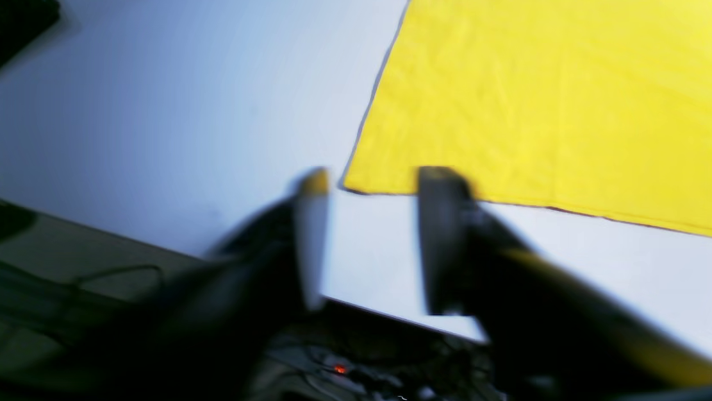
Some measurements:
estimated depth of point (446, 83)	25.0 cm
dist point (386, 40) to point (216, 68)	14.3 cm
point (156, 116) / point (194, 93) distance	3.4 cm
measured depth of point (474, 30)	26.5 cm
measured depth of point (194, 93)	28.9 cm
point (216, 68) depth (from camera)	29.6 cm
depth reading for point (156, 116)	28.7 cm
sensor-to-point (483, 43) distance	25.8 cm
